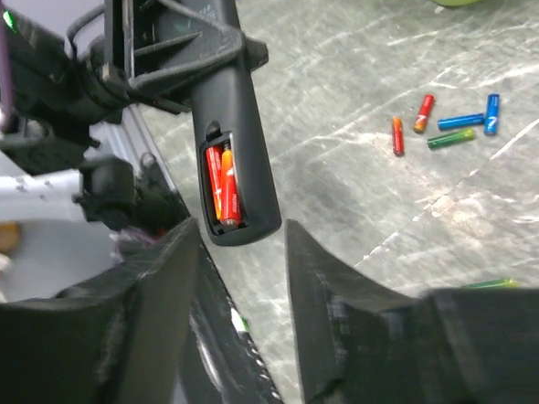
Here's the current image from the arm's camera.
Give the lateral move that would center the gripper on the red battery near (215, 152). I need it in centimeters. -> For the fingers to line up with the red battery near (215, 152), the hand should shift 1.8 cm left.
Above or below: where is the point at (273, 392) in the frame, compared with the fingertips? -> The point at (273, 392) appears below the fingertips in the frame.
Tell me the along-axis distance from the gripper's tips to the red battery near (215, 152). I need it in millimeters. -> Along where the gripper points, the separation between its tips and the red battery near (215, 152) is 68 mm.
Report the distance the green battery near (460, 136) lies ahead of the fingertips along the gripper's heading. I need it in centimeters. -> The fingertips would draw level with the green battery near (460, 136) after a forward move of 19.7 cm.
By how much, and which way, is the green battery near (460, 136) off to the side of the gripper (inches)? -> For the fingers to line up with the green battery near (460, 136), the hand should shift 8.7 in right.
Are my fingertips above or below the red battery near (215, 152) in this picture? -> The fingertips appear below the red battery near (215, 152) in the picture.
